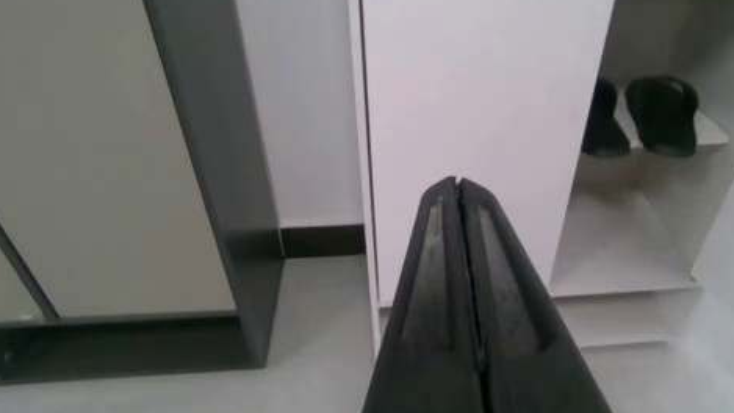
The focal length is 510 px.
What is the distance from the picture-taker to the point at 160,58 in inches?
19.53

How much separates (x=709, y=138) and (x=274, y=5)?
604 mm

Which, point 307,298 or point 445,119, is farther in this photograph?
point 307,298

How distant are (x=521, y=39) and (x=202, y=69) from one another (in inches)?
13.27

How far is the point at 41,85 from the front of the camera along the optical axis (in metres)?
0.517

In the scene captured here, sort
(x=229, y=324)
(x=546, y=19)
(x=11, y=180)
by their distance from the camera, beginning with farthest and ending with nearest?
(x=229, y=324)
(x=11, y=180)
(x=546, y=19)

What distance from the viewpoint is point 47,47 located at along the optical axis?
49.3 cm

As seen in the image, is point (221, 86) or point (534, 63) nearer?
point (534, 63)

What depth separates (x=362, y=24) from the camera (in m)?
0.479

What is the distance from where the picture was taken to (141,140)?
0.551 meters

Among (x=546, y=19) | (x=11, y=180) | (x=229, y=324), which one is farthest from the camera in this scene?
(x=229, y=324)

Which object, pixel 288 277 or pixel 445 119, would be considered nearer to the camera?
pixel 445 119

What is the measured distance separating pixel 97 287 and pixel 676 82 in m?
0.808

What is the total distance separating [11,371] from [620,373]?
913 mm

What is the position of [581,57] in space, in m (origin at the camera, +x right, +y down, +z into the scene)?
(0.213, -0.149, 0.502)

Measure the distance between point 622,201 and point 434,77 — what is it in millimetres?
503

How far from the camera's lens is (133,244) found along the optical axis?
0.640 metres

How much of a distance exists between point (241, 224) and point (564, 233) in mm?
483

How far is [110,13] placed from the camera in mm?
472

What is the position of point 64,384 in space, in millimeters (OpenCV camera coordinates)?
(-452, 268, 819)

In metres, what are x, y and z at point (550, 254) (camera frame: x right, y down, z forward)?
(0.240, 0.063, 0.662)

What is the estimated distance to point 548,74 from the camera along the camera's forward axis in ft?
1.677

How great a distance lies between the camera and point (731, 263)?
2.112 ft
